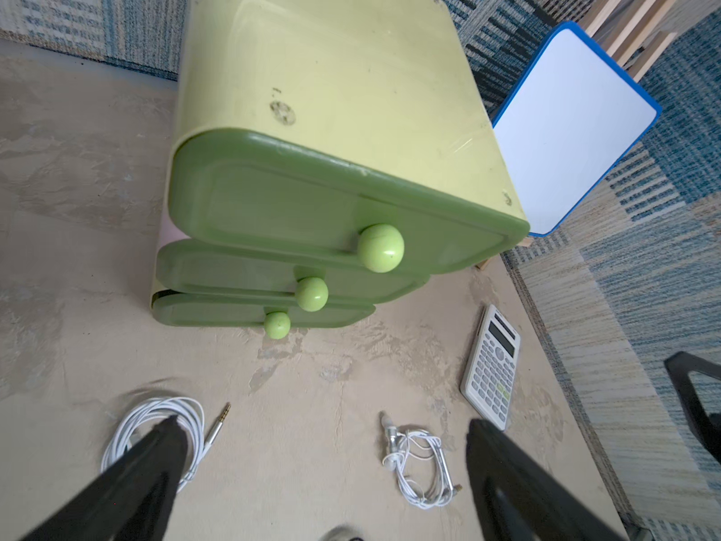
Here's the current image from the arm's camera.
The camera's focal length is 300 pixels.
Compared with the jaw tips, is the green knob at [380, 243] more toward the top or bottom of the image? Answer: top
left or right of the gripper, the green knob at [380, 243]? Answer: right
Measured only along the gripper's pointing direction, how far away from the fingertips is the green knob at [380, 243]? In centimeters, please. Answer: 7.4 cm
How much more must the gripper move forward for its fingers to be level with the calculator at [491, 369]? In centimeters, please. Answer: 26.2 cm
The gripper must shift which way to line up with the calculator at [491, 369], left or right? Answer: right
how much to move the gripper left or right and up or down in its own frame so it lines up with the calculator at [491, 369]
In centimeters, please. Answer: right: 23.4 cm / down: 23.6 cm
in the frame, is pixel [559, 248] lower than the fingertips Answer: no
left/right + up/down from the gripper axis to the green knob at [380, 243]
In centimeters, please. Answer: right: 2.5 cm / up: 2.9 cm
